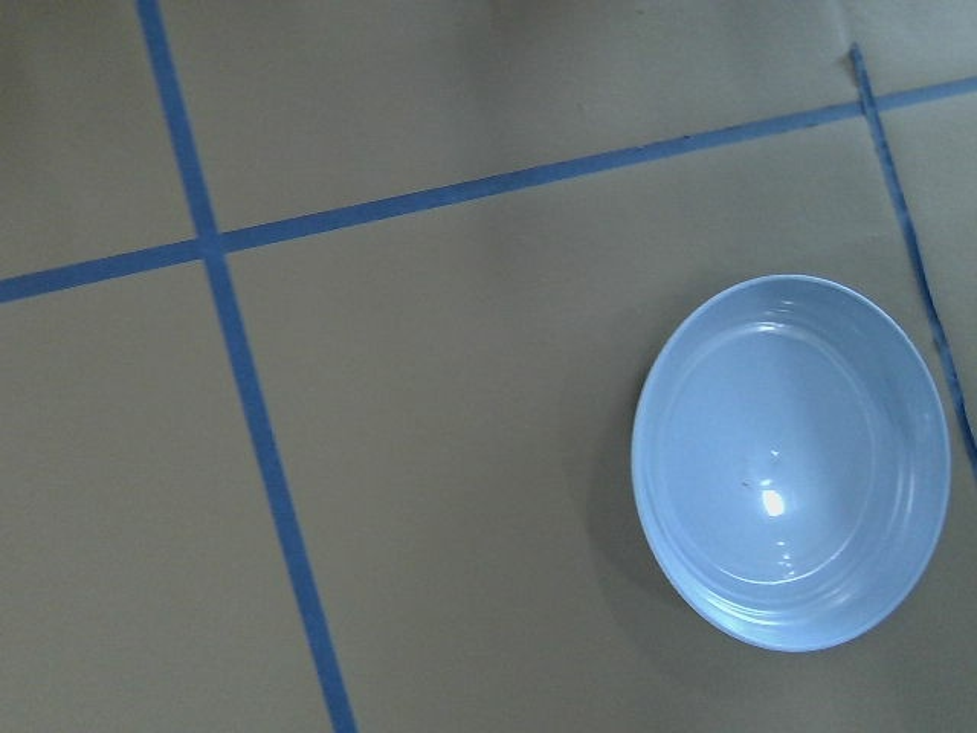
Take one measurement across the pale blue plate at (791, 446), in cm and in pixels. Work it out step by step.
Real size ≈ 18.8 cm
Edges: (790, 275), (790, 649)
Apparent size = 649 - 275 = 374 px
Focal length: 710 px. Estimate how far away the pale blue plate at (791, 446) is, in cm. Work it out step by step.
Depth = focal length × real size / apparent size = 710 × 18.8 / 374 = 35.7 cm
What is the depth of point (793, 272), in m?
0.405
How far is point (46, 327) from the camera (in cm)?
28.6
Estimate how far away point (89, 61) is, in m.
0.301
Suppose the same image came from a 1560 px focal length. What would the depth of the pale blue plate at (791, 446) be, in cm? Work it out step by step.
Depth = focal length × real size / apparent size = 1560 × 18.8 / 374 = 78.4 cm
